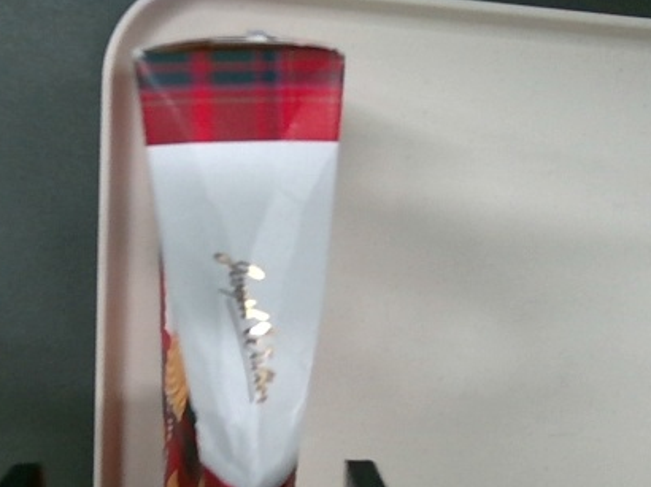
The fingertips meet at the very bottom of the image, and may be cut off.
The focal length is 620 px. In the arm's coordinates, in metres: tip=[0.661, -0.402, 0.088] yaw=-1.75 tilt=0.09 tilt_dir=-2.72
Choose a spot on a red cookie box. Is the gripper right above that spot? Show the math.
Red cookie box: at (238, 287)
Going straight down, the gripper lands at: (189, 476)
Offset right in the picture ~ 0.013 m
Offset up in the picture ~ 0.058 m
Picture right, in the arm's axes = (cos(yaw), sin(yaw)) = (cos(-1.75), sin(-1.75)) = (-0.178, -0.984)
Picture up, in the arm's axes = (-sin(yaw), cos(yaw)) = (0.984, -0.178)
Move = offset right * picture right + offset up * picture up = 0.013 * (-0.178, -0.984) + 0.058 * (0.984, -0.178) = (0.055, -0.023) m
Target = tip + move = (0.661, -0.402) + (0.055, -0.023) = (0.716, -0.425) m
Distance to move = sqrt(0.055**2 + (-0.023)**2) = 0.060 m
Lined up (within 0.02 m)? 0.060 >= 0.02, so no
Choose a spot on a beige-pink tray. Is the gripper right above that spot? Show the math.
Beige-pink tray: at (516, 287)
Going straight down, the gripper lands at: (189, 476)
Offset right in the picture ~ 0.128 m
Offset up in the picture ~ 0.027 m
Picture right, in the arm's axes = (cos(yaw), sin(yaw)) = (cos(-1.75), sin(-1.75)) = (-0.178, -0.984)
Picture up, in the arm's axes = (-sin(yaw), cos(yaw)) = (0.984, -0.178)
Move = offset right * picture right + offset up * picture up = 0.128 * (-0.178, -0.984) + 0.027 * (0.984, -0.178) = (0.004, -0.131) m
Target = tip + move = (0.661, -0.402) + (0.004, -0.131) = (0.665, -0.533) m
Distance to move = sqrt(0.004**2 + (-0.131)**2) = 0.131 m
Lined up (within 0.02 m)? 0.131 >= 0.02, so no
